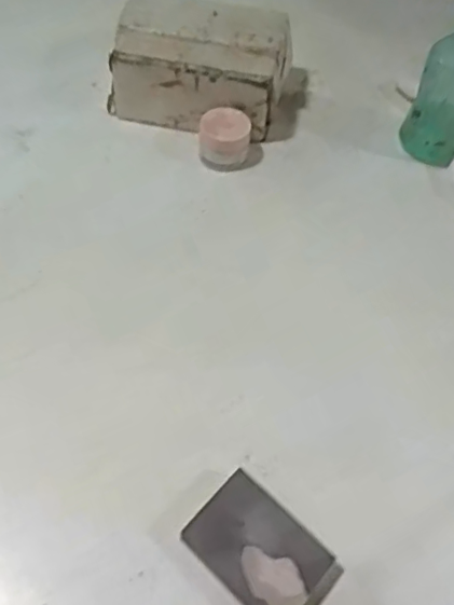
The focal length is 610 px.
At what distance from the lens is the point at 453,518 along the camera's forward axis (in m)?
0.538

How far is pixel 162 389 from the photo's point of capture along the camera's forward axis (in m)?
0.607

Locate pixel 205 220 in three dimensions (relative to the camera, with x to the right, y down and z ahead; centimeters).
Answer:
(-2.5, -9.6, 69.4)

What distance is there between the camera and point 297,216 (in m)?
0.720

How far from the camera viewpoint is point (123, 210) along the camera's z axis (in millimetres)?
697

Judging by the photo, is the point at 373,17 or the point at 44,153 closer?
the point at 44,153

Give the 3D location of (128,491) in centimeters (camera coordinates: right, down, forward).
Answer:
(-8.4, 15.8, 54.0)

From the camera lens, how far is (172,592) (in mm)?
493

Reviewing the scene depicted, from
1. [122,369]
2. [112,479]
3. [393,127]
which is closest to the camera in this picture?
[112,479]

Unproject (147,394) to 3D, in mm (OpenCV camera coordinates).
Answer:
(-78, 87, 605)

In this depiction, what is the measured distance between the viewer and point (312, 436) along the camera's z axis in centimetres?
58.1

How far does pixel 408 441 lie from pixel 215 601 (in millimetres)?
222

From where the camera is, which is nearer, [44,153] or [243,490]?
[243,490]

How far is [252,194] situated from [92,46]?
33.1 cm

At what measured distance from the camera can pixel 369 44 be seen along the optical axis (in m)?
1.116

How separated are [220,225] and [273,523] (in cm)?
32.7

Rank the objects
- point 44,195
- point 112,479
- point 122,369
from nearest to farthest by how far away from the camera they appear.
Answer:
1. point 112,479
2. point 122,369
3. point 44,195

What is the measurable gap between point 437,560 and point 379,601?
2.35 inches

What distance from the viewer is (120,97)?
0.757m

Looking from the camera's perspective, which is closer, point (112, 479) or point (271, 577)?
point (271, 577)

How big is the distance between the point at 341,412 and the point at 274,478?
93 millimetres

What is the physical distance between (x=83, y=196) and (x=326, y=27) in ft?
2.246

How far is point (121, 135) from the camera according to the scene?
0.755m
